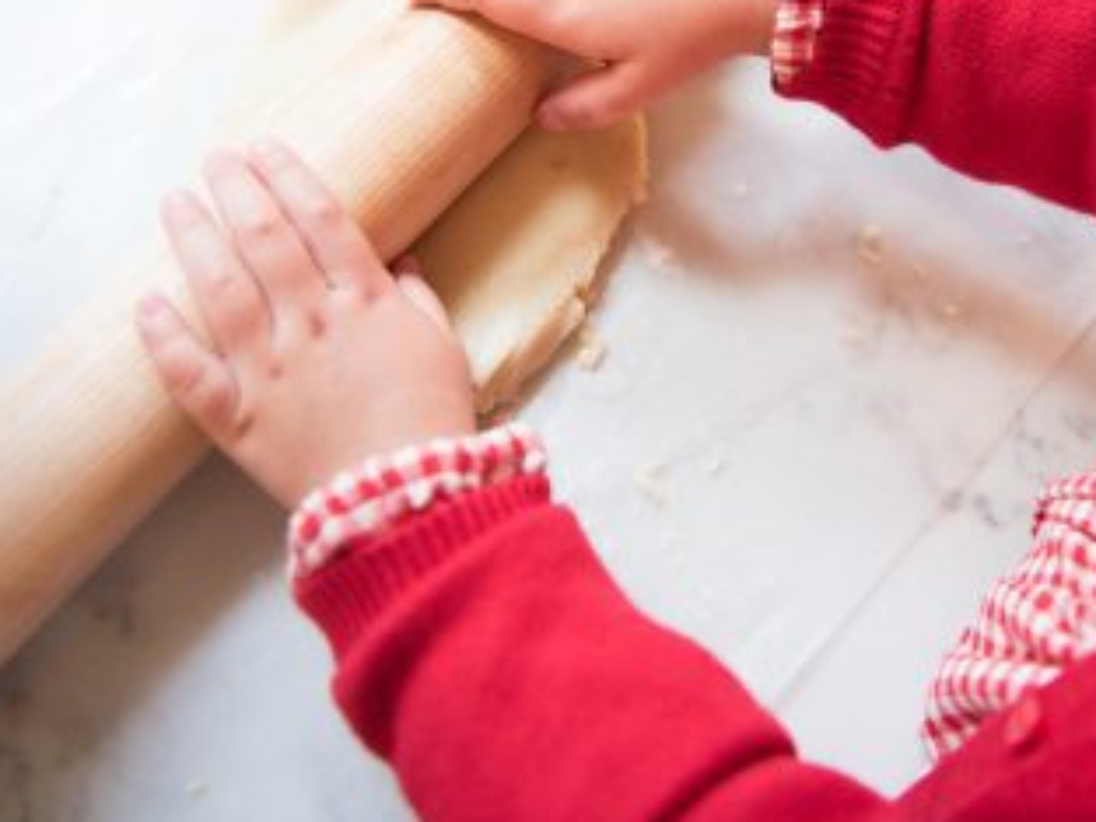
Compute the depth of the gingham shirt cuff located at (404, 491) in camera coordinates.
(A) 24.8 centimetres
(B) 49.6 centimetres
(B)
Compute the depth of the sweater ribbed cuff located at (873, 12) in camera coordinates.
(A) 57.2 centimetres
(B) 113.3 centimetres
(A)
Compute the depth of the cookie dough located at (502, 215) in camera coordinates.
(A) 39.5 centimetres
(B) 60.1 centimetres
(B)
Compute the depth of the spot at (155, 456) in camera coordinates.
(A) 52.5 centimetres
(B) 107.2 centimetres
(A)
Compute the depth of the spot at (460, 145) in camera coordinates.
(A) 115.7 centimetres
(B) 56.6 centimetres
(B)
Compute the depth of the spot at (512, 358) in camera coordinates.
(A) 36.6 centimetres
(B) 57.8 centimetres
(B)
